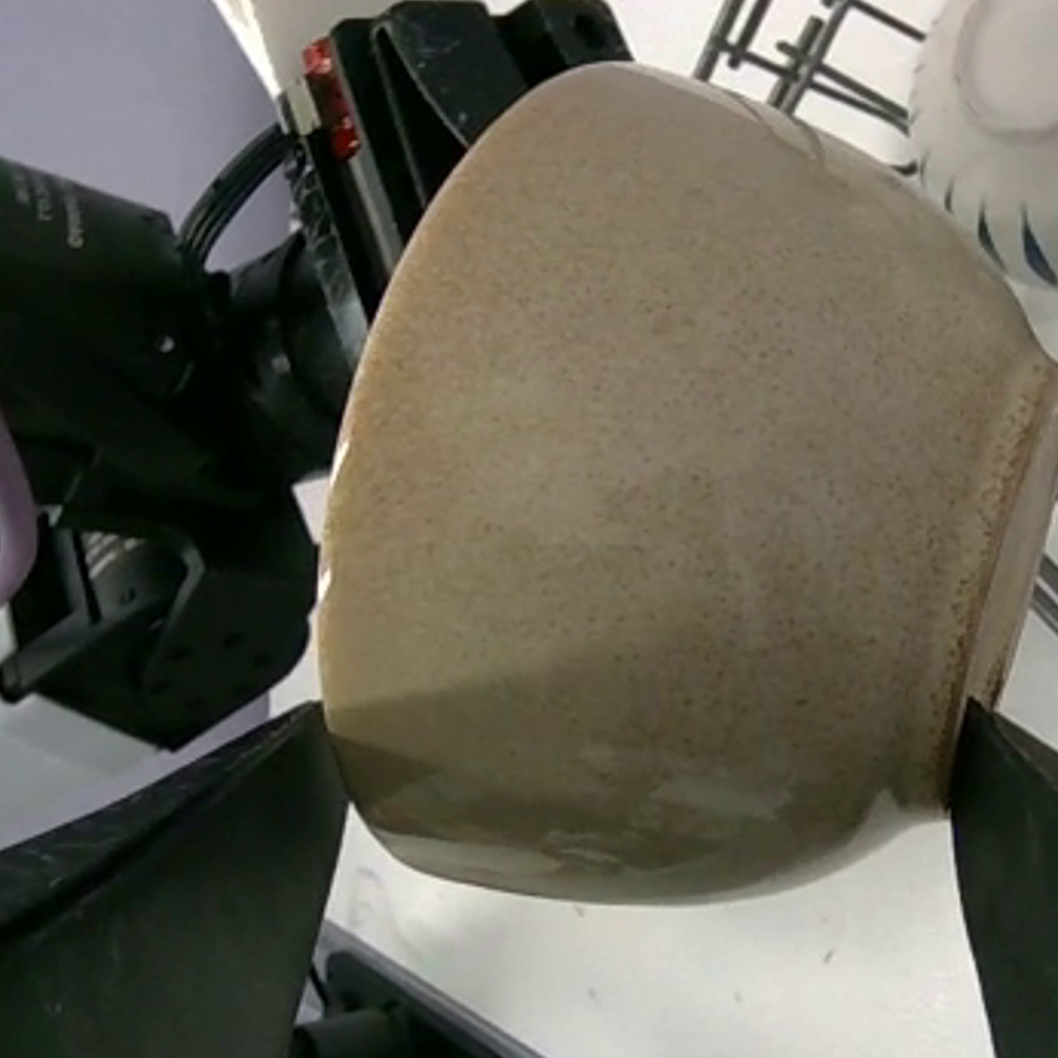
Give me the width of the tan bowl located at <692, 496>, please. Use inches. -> approx. 3.3 in
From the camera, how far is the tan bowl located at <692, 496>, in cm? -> approx. 12.5 cm
